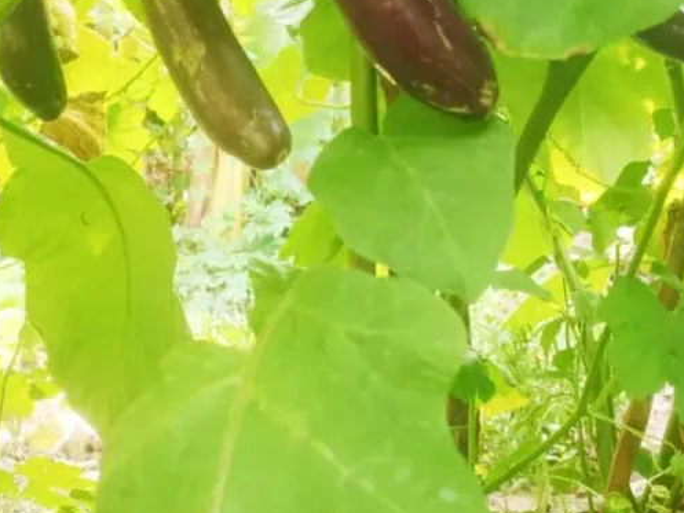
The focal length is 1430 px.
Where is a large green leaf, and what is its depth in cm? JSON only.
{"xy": [91, 273], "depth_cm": 101.6}
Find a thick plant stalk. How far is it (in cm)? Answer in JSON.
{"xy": [680, 259], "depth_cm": 107.6}
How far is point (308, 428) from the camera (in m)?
0.740
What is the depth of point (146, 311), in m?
1.019
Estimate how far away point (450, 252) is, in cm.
77.0
